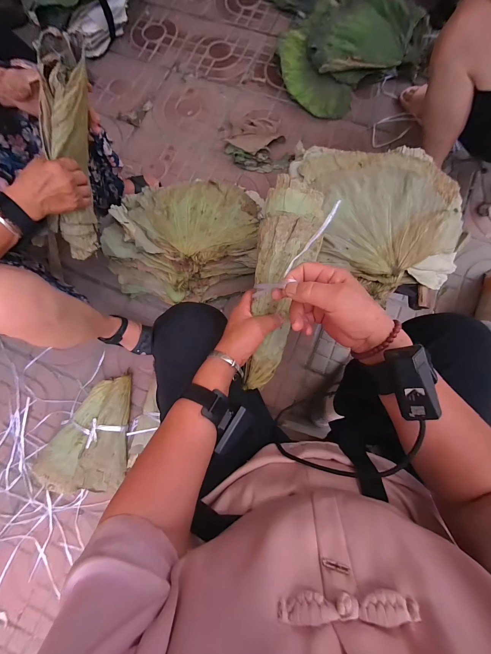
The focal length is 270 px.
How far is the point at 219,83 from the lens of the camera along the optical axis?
1112 millimetres

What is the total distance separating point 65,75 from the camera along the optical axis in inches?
15.58

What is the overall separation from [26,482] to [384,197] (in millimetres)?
1208

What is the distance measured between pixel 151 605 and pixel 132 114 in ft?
4.758

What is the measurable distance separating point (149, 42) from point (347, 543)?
1784mm

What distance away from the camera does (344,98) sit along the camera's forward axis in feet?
3.422

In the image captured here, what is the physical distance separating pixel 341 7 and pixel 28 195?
4.617 ft

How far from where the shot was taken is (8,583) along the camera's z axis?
76.2 cm

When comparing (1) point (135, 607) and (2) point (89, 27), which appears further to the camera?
(2) point (89, 27)

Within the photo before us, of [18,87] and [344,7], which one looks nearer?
[18,87]

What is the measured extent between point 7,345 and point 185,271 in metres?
0.648

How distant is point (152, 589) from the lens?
19.9cm

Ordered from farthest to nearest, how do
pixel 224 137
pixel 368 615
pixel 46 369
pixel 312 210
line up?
pixel 224 137 > pixel 46 369 > pixel 312 210 > pixel 368 615

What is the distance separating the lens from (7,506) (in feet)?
2.638

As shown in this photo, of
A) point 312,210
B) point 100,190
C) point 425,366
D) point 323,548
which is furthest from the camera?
point 100,190

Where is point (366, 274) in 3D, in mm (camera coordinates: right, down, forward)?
(227, -100, 506)

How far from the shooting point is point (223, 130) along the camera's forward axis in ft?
3.434

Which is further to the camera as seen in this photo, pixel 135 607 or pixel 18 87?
pixel 18 87

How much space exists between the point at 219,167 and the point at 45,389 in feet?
3.205

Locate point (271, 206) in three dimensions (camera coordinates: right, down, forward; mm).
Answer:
(35, -161, 360)

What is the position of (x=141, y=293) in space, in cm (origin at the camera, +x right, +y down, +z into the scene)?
(-33.9, -10.9, 87.9)

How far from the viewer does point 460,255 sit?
2.979ft

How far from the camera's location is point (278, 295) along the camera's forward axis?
325 mm
